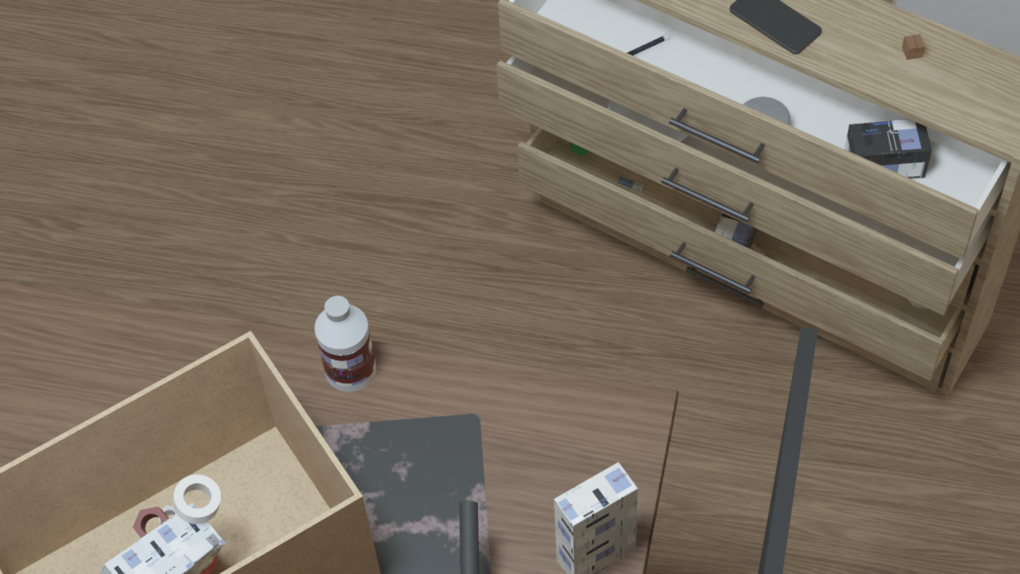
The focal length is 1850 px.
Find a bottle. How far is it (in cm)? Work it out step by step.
Location: (345, 345)
Endpoints: (319, 349), (370, 338)
Size in pixels = sqrt((370 - 319)^2 + (349 - 338)^2) = 52 px
Physical size ≈ 6.4 cm
Distance = focal length * physical size / size in pixels = 1850 * 6.4 / 52 = 227.7 cm
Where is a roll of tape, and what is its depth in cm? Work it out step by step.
Location: (193, 513)
Endpoints: (196, 475), (196, 523)
Size in pixels = 523 - 475 = 48 px
Physical size ≈ 5.7 cm
Distance = focal length * physical size / size in pixels = 1850 * 5.7 / 48 = 219.7 cm
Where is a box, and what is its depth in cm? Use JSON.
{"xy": [596, 522], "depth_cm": 211.2}
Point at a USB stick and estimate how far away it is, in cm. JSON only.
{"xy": [201, 549], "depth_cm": 209.8}
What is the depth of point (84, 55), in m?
3.887
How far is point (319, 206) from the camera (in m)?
3.650
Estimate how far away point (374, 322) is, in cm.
349.8
